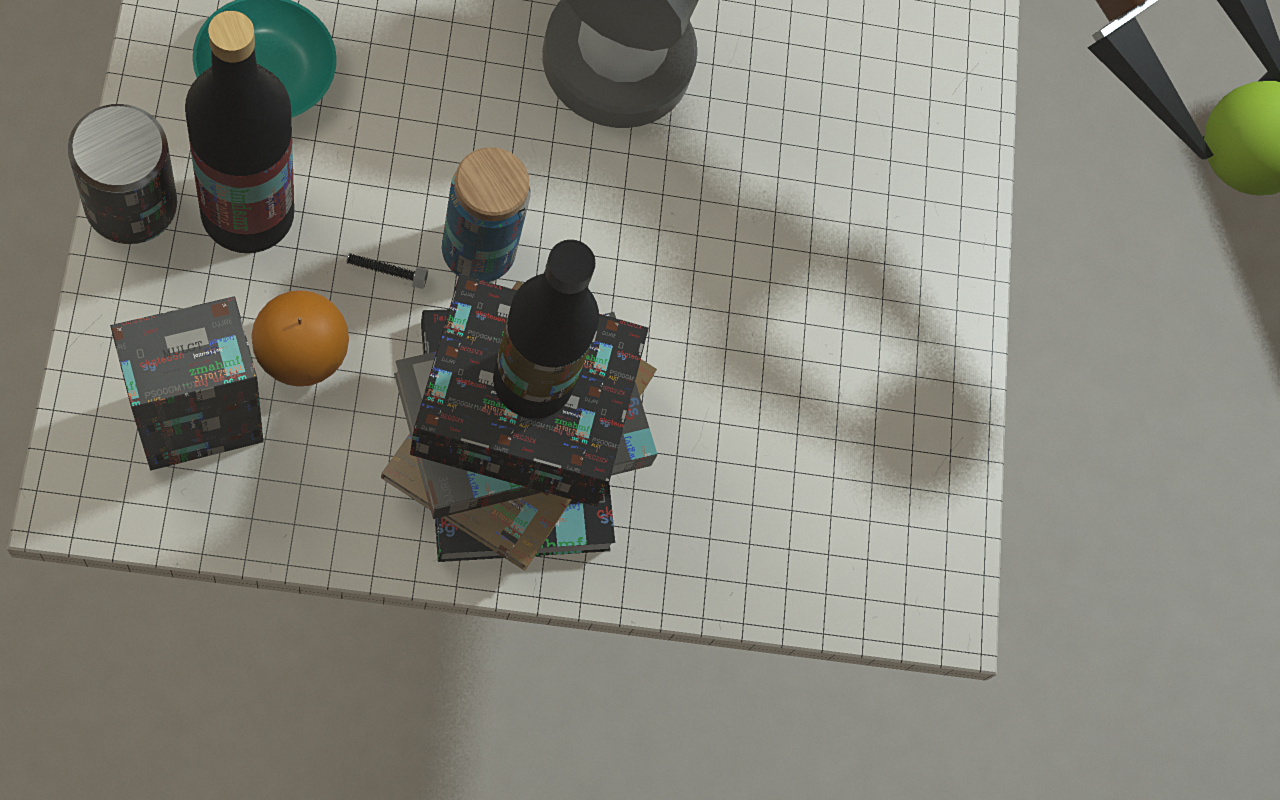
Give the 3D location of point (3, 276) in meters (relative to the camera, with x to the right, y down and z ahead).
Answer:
(-0.804, -0.156, 2.423)

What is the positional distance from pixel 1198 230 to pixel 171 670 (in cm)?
152.4

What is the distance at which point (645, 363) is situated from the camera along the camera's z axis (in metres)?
1.540

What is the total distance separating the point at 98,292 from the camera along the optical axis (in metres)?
1.533

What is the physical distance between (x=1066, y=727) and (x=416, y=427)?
134.2 centimetres

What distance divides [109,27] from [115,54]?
3.318 feet

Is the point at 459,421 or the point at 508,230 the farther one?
the point at 508,230

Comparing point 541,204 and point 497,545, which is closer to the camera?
point 497,545

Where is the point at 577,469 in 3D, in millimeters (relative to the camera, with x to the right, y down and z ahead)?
(-46, 51, 1399)

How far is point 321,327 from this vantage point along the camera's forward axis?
1482 mm

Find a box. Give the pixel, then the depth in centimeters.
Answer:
(190, 382), 135.5 centimeters

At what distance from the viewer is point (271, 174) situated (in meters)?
1.440

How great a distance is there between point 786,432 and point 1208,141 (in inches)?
16.20

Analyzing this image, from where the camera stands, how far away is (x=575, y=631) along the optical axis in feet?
7.860

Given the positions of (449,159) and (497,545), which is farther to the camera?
(449,159)

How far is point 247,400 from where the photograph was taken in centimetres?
140.6

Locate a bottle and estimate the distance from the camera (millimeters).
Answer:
(548, 334), 1259 millimeters

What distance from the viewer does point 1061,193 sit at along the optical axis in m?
2.699

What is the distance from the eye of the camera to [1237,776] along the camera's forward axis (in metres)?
2.472
